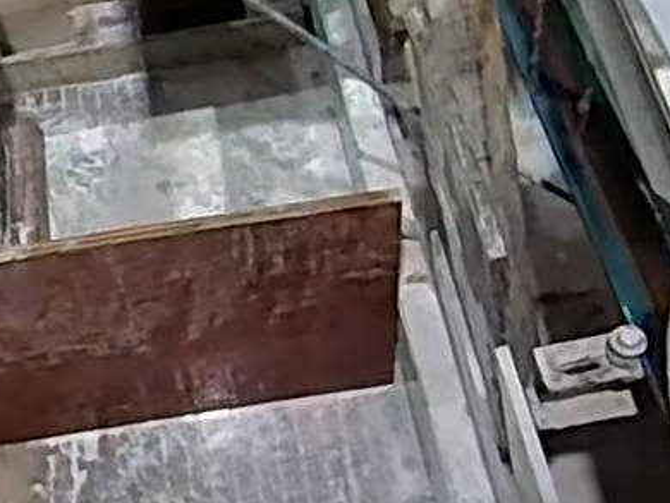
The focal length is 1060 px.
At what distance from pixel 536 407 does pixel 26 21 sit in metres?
1.19

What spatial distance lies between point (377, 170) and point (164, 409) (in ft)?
1.41

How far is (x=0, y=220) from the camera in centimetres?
153.7

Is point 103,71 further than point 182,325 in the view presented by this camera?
Yes

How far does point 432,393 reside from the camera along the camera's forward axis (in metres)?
1.21

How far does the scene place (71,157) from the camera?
1.69 m

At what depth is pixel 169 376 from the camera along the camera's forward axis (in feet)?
4.37

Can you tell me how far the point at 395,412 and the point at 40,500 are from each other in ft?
1.56

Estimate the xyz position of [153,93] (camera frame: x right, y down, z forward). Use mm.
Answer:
(-314, -274, 1816)

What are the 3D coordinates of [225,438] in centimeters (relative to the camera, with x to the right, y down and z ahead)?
(-14.4, 24.7, 139.9)

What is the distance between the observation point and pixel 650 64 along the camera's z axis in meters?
0.72

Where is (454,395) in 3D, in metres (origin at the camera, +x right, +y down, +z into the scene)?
(0.132, 0.161, 1.203)

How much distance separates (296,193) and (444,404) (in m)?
0.59

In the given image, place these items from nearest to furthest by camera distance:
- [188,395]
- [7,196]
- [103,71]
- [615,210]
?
[615,210] → [188,395] → [7,196] → [103,71]

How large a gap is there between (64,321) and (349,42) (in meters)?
0.64

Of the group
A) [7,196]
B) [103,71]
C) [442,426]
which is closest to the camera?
[442,426]

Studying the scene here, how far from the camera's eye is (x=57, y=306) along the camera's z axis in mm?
1160

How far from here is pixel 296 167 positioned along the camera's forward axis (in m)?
1.70

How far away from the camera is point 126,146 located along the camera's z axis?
5.604 feet

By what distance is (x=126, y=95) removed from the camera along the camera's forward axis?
1.76 metres

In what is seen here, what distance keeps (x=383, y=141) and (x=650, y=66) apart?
73.8cm

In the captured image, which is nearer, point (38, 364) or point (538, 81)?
point (538, 81)
